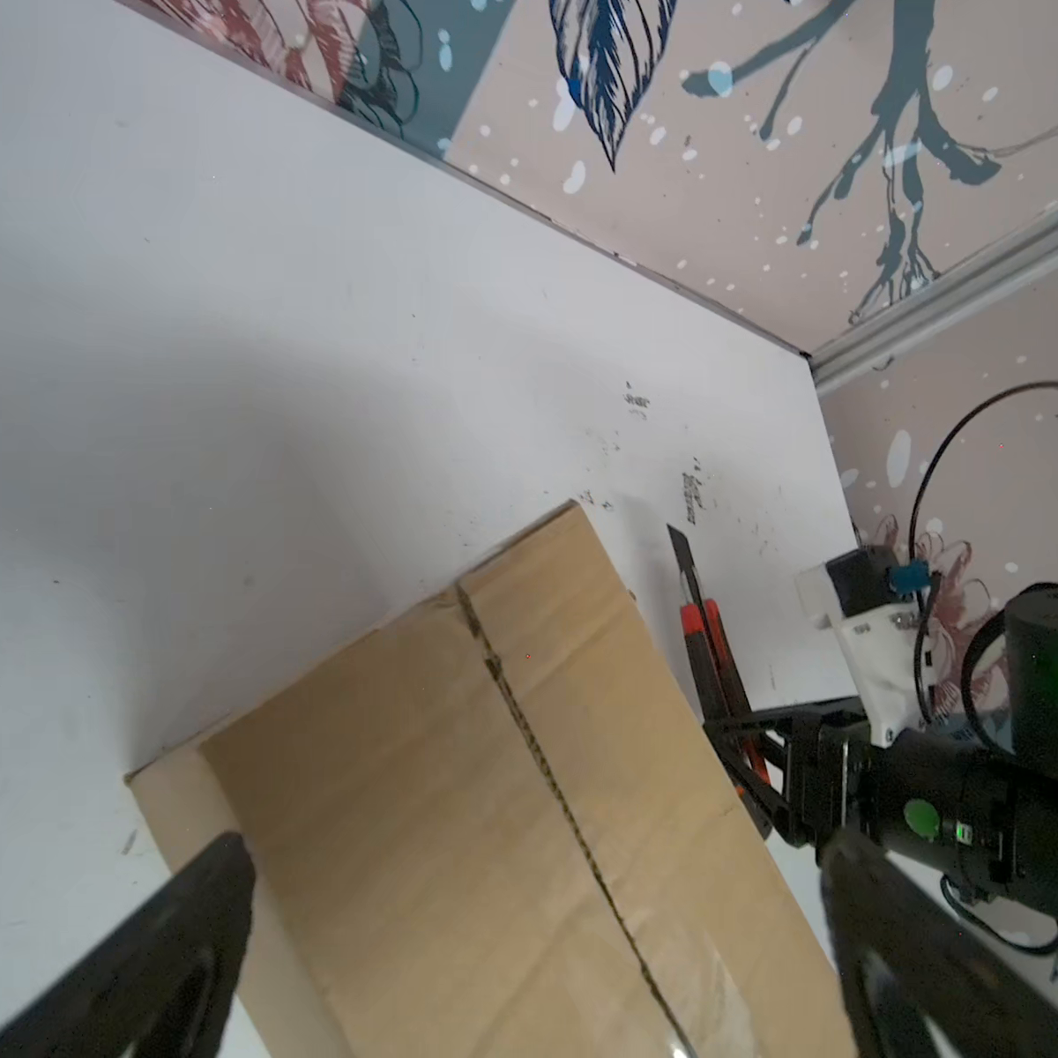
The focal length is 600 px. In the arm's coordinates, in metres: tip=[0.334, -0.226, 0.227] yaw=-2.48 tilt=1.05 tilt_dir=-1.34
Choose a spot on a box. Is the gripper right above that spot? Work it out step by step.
Box: pixel (523, 887)
Spot straight below the gripper: (390, 849)
Error right in the image ~ 0.037 m
Error up in the image ~ -0.008 m
Image right, in the arm's axes = (cos(yaw), sin(yaw)) = (cos(-2.48), sin(-2.48)) = (-0.789, -0.614)
Image up, in the arm's axes = (-sin(yaw), cos(yaw)) = (0.614, -0.789)
Move = error right * image right + error up * image up = 0.037 * (-0.789, -0.614) + (-0.008) * (0.614, -0.789) = (-0.034, -0.016) m
Target = tip + move = (0.334, -0.226) + (-0.034, -0.016) = (0.300, -0.242) m
Distance to move = sqrt((-0.034)**2 + (-0.016)**2) = 0.038 m
Lined up (within 0.02 m)? 0.038 >= 0.02, so no
